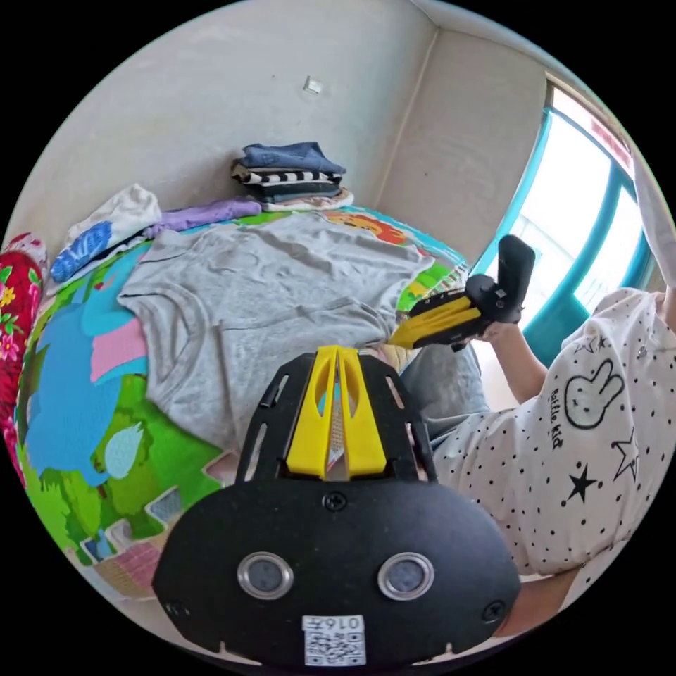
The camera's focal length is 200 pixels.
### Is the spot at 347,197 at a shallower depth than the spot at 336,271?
No.

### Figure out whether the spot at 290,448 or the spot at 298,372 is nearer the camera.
The spot at 290,448.

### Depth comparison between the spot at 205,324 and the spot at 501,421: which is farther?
The spot at 501,421.

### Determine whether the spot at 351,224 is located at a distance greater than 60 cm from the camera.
Yes.

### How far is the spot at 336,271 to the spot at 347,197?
About 92.4 cm.

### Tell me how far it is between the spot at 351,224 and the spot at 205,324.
About 79.8 cm.

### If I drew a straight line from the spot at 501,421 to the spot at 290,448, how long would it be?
About 47.8 cm.

